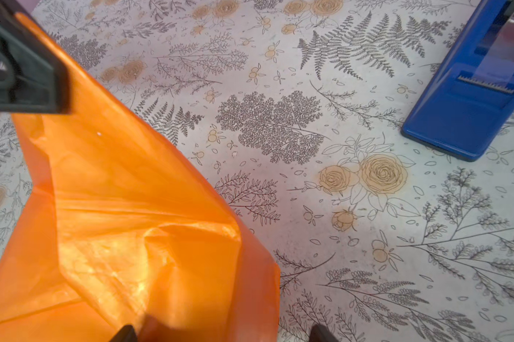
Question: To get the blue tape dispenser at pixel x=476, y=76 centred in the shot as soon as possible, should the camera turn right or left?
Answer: right

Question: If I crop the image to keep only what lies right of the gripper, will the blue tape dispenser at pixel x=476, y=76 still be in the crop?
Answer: yes

